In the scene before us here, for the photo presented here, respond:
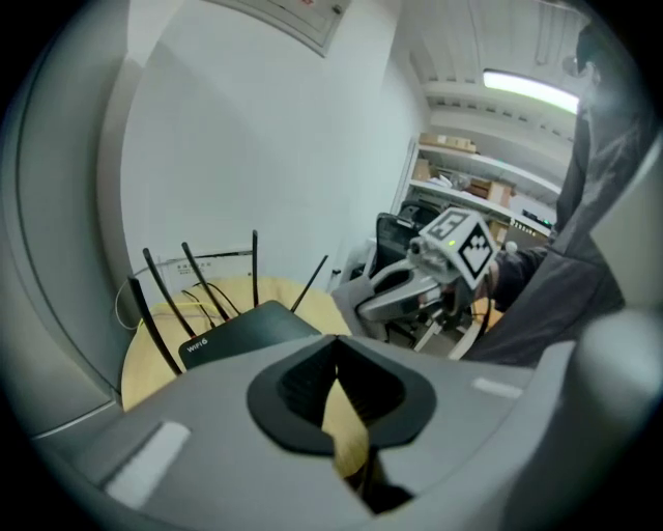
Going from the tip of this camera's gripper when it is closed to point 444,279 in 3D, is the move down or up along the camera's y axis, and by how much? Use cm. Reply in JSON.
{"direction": "up", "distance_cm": 3.4}

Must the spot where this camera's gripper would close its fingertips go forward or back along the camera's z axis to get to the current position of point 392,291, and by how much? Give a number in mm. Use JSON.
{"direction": "forward", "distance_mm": 74}

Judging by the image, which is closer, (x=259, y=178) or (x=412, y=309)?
(x=412, y=309)

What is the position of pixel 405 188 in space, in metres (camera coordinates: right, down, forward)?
(0.719, -0.750, 1.404)

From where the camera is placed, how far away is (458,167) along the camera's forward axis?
125.4 centimetres

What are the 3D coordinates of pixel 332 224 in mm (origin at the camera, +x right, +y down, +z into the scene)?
(-11, -197, 792)

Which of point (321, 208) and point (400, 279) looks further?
point (321, 208)

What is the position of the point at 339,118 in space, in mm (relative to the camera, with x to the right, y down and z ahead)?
(22, -615, 526)

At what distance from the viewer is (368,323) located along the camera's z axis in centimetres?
19.4

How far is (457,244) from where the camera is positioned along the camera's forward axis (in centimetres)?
13.5

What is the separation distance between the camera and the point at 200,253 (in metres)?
0.393

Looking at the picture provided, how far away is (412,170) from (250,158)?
60.35 inches

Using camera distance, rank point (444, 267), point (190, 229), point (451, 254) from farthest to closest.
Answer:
point (190, 229)
point (444, 267)
point (451, 254)

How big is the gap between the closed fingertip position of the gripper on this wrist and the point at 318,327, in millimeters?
308

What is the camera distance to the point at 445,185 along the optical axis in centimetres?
121.3

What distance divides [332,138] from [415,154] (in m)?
1.207

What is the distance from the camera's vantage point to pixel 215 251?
429 mm

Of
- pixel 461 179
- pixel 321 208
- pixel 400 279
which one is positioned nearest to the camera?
pixel 400 279

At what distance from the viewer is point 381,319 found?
0.593 feet

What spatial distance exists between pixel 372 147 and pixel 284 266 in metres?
0.840

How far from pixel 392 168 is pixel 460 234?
4.179ft

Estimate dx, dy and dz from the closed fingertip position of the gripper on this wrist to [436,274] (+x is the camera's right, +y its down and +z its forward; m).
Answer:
(0.114, -0.039, 0.056)

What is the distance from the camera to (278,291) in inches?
19.00

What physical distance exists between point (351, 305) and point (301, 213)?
527 mm

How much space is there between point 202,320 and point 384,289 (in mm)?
411

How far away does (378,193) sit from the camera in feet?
3.642

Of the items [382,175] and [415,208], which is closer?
[415,208]
